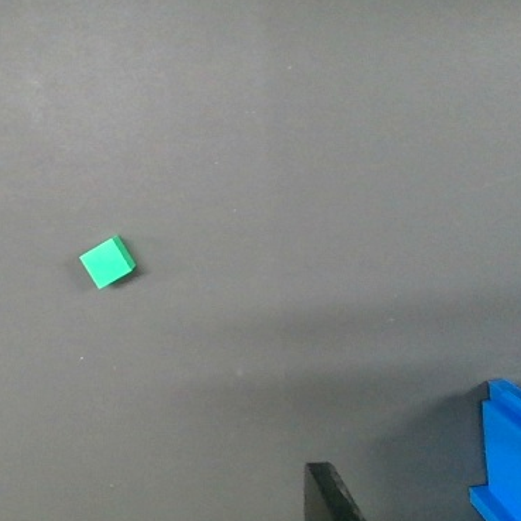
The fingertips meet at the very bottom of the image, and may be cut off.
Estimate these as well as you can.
Prompt: the move, not forward, that aims the claw at the green cube, in centimetres? No need to be exact. Spell it out.
Response: Left: six centimetres, then up: six centimetres

Prompt: Along the viewing direction, how far away is the green cube, in centimetres? No need to be exact. Spell it out.
Response: Fifty centimetres

